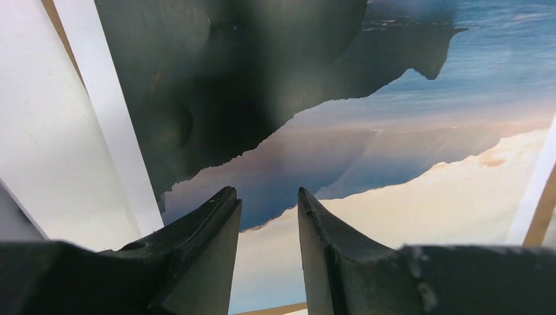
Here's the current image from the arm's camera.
1. The surface at (111, 134) is how far from the camera (mm)? Leave out the unit.
153
2. Assess if the surface at (125, 67) is at a larger distance from the camera than the surface at (46, 277). Answer yes or no.
Yes
3. Let me know the depth of the surface at (381, 109). [mm] Leave out the unit.
169
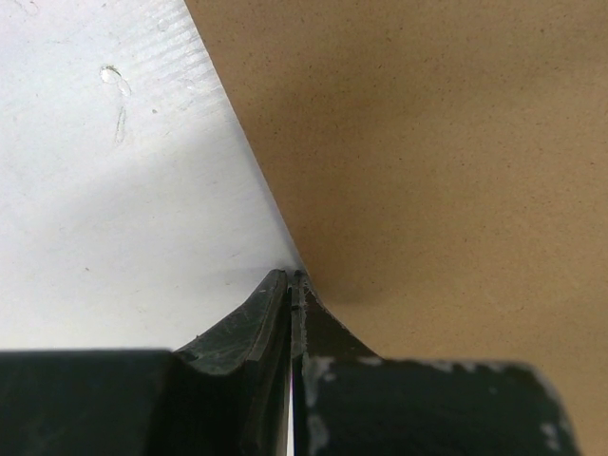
4. The surface at (27, 89) is how far from the camera (mm)? Leave out the unit.
119
5. Assess if the surface at (220, 97) is at a larger distance from the camera than the surface at (486, 343). Answer yes or no.
No
6. Let me know the depth of the surface at (484, 234). [mm] Leave out the unit.
133
